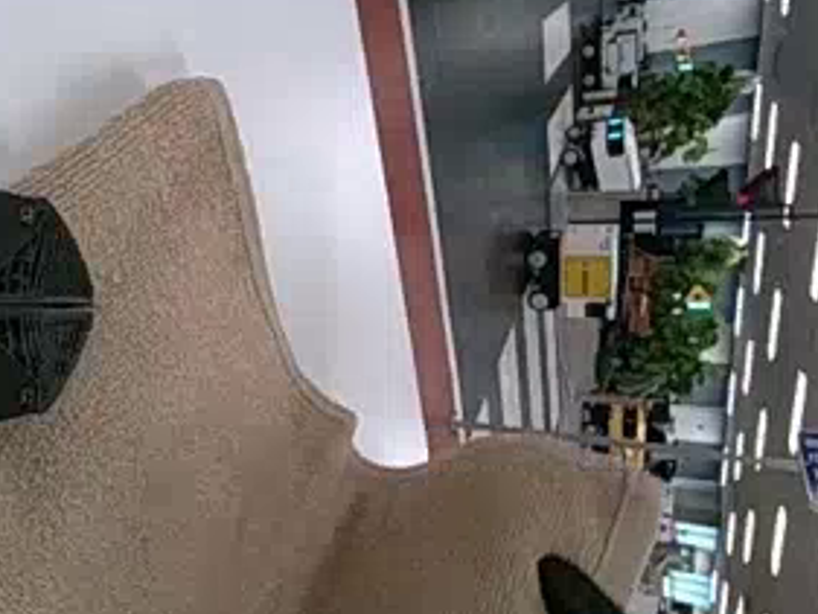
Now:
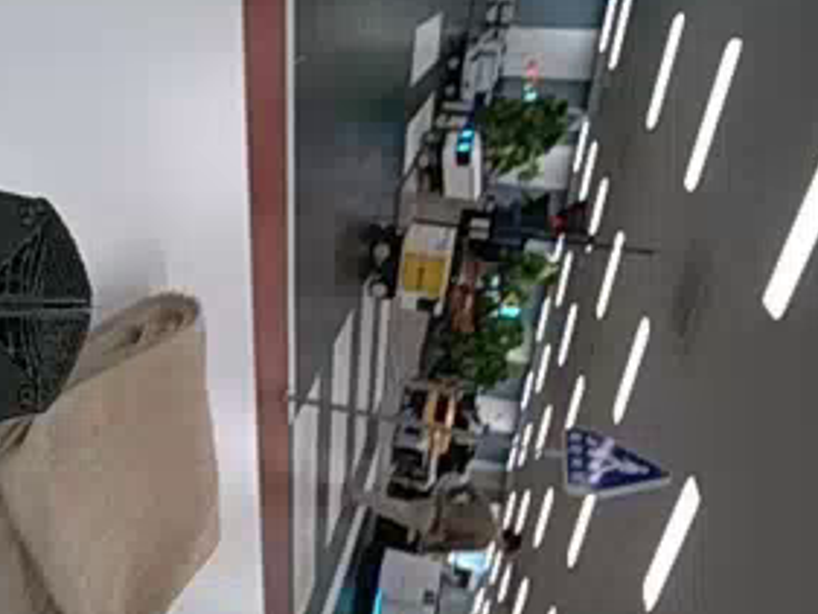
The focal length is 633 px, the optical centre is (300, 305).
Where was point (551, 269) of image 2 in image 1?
[741, 253]
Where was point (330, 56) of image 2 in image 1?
[453, 70]
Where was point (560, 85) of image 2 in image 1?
[720, 49]
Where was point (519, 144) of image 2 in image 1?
[679, 121]
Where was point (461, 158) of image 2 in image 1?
[613, 148]
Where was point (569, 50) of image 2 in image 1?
[725, 9]
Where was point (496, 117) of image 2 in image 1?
[647, 98]
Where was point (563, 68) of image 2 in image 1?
[721, 29]
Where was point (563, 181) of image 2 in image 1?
[740, 154]
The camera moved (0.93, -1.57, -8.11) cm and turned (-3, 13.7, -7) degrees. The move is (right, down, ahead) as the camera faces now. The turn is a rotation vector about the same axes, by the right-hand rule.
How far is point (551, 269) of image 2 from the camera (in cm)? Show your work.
Match in image 1: (741, 253)
Lens distortion: small
With the camera's turn undone = (741, 253) rotated by (3, -13.7, 7) degrees = (551, 267)
Parallax in y = 267 - 269 = -2 px, too small to triangulate
Depth ~ 1303.4 cm
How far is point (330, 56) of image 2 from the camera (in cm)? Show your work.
Match in image 1: (453, 70)
Lens distortion: small
With the camera's turn undone = (453, 70) rotated by (3, -13.7, 7) degrees = (329, 51)
Parallax in y = 51 - 56 = -5 px, too small to triangulate
Depth ~ 369.6 cm
